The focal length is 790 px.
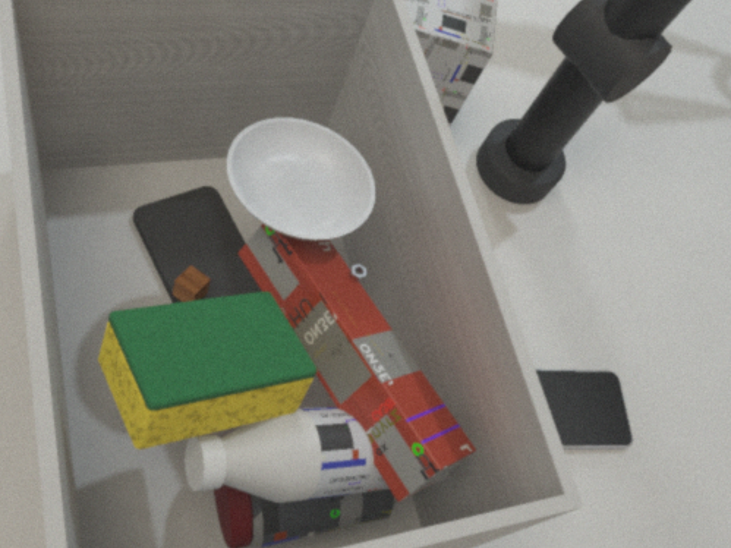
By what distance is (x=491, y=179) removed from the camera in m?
0.764

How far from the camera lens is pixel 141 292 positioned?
24.94 inches

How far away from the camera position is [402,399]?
0.474 m

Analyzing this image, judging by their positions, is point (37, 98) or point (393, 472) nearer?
point (393, 472)

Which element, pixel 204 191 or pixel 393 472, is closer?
pixel 393 472

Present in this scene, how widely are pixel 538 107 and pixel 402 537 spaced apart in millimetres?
438

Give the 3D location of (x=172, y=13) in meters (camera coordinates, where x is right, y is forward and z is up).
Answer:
(-0.131, 0.537, 0.177)

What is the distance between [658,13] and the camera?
1.918ft

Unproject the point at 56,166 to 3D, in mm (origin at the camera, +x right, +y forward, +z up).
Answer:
(-258, 657, 90)

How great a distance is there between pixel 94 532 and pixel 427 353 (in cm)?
26.3

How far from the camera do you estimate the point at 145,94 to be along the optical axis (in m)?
0.605

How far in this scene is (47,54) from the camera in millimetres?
541

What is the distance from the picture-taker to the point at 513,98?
0.841 metres

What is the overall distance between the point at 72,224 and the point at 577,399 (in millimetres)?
450

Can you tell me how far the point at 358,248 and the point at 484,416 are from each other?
0.733 feet

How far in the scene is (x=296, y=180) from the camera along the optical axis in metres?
0.536
